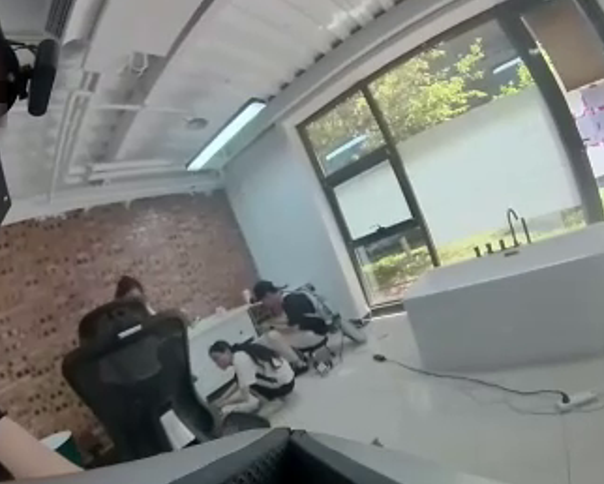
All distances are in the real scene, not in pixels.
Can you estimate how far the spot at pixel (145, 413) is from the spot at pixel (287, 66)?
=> 506 cm
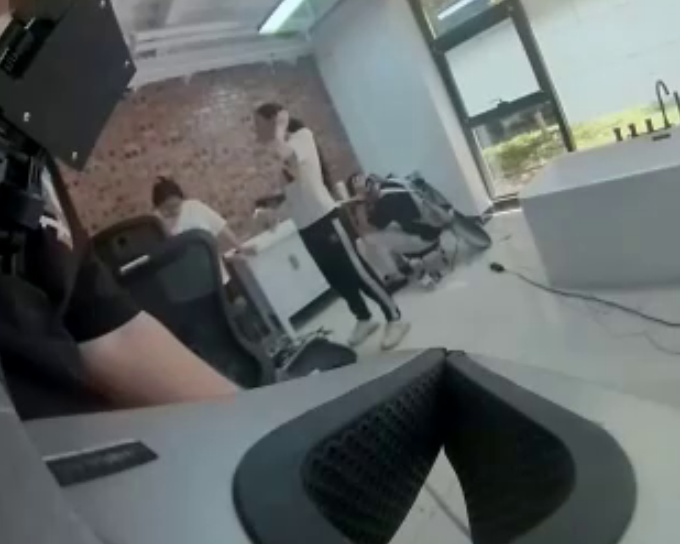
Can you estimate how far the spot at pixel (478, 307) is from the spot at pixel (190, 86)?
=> 500 cm
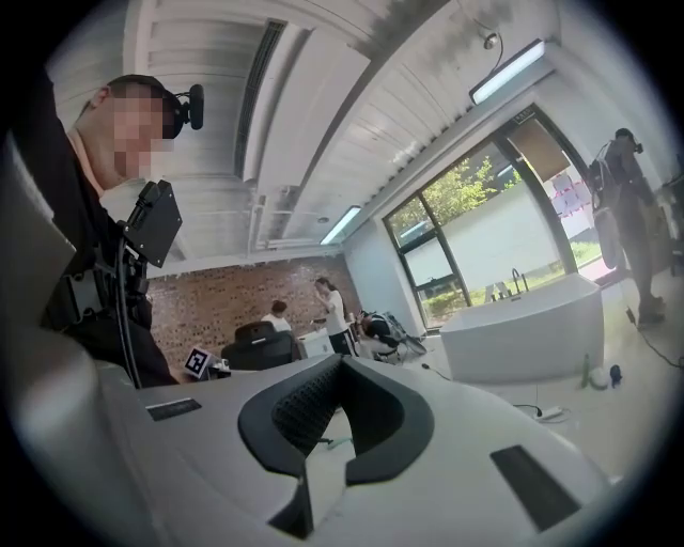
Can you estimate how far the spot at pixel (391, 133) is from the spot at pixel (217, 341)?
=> 670 cm
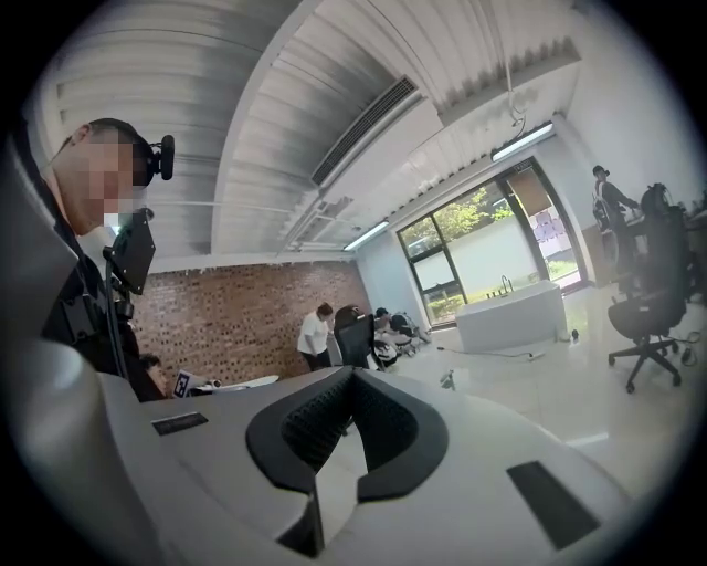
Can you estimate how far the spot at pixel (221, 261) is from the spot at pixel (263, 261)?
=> 128 cm
